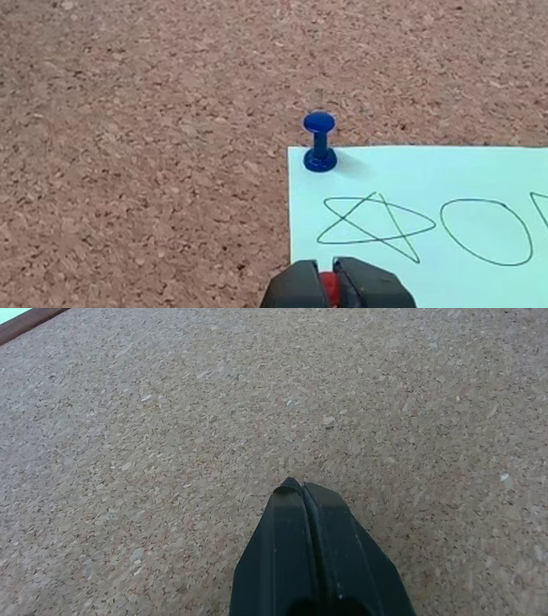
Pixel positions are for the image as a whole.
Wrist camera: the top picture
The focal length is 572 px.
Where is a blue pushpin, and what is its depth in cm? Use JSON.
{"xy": [319, 141], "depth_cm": 12.6}
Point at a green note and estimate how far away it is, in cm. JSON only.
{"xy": [464, 240], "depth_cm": 11.9}
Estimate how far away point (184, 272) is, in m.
0.113
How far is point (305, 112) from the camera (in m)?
0.143
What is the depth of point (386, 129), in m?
0.139
